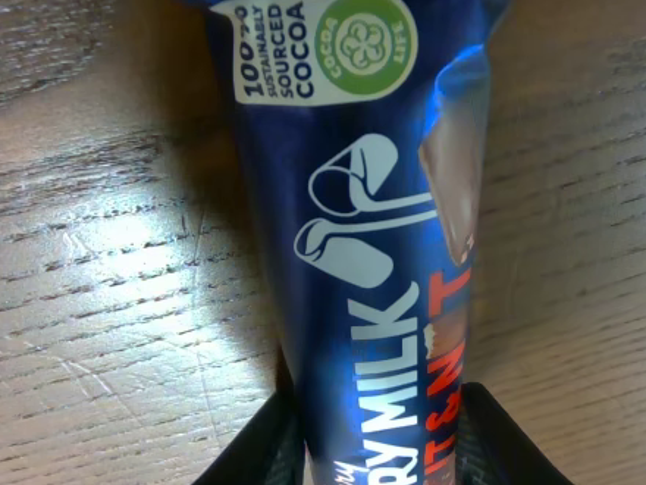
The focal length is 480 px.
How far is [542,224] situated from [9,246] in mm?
82

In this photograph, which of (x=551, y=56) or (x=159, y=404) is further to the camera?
(x=159, y=404)

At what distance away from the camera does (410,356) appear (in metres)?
0.069

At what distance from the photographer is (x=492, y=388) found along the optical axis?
99 millimetres

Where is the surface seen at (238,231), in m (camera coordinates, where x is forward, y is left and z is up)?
(0.074, 0.013, 0.002)

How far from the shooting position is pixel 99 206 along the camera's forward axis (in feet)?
0.231

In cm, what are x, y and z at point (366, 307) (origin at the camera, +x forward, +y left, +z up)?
(6.5, -0.6, -0.9)

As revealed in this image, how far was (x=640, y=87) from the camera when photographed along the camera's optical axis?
0.065 metres

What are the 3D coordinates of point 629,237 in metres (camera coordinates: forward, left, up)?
(0.079, -0.055, 0.001)

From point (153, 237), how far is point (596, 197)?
71mm

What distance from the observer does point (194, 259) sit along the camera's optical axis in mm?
76

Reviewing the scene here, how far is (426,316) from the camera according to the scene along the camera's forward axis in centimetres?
6.7

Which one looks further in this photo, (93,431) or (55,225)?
(93,431)

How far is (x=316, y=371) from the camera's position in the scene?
0.073 m

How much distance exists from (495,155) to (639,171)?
2.5 centimetres

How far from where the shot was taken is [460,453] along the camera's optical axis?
81 mm

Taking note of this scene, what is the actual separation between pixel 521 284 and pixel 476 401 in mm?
23

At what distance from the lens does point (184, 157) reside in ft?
0.221

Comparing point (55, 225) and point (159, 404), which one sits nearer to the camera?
point (55, 225)
